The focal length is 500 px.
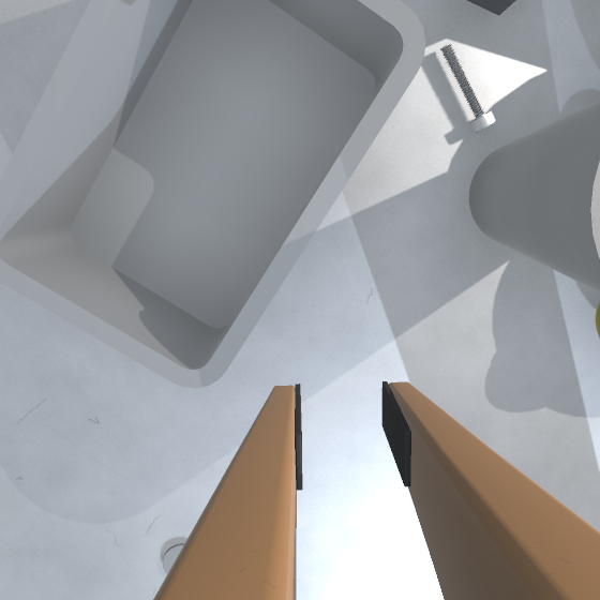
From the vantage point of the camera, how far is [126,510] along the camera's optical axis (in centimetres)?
25.8

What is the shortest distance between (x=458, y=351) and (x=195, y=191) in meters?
0.144

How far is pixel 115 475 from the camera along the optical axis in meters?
0.254

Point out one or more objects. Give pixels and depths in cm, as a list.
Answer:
- cup (546, 195): 14.0 cm
- bin (194, 164): 22.0 cm
- bolt (469, 94): 21.1 cm

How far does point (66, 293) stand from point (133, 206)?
61 millimetres

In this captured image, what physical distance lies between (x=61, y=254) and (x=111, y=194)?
3.5 cm

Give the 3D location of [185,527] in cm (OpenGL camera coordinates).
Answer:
(-5.9, -11.8, -26.1)

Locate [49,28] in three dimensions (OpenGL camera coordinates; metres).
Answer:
(-0.106, 0.115, -0.212)

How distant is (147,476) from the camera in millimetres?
255

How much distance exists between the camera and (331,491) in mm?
257

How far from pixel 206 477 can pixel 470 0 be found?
0.819 feet

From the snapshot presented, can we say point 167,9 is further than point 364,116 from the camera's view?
Yes

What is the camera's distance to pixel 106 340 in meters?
0.177

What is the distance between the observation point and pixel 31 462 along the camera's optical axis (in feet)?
0.829

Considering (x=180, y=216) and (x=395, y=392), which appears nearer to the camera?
(x=395, y=392)

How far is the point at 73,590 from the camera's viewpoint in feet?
0.880

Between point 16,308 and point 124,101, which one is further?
point 16,308

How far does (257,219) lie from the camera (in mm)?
225
